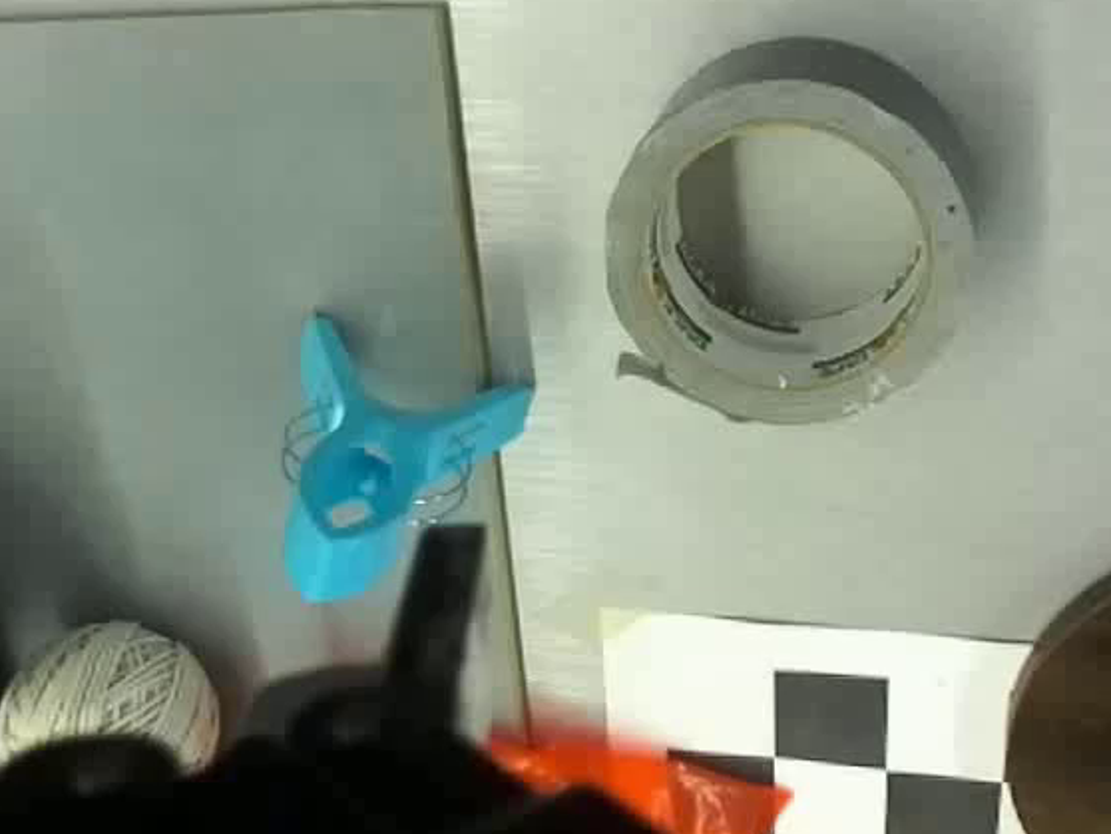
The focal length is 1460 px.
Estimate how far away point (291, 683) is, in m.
0.57
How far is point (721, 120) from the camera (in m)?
0.39
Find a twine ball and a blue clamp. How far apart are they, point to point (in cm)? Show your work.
Twine ball: at (114, 685), depth ≈ 53.5 cm
Blue clamp: at (389, 450), depth ≈ 44.2 cm
Difference across the image ≈ 14.5 cm
Depth difference = 53.5 − 44.2 = 9.3 cm
Distance = √(difference across the image² + depth difference²) = √(14.5² + 9.3²) = 17.2 cm
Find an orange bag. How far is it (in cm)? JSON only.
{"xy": [707, 809], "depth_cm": 54.8}
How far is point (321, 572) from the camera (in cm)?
40.1
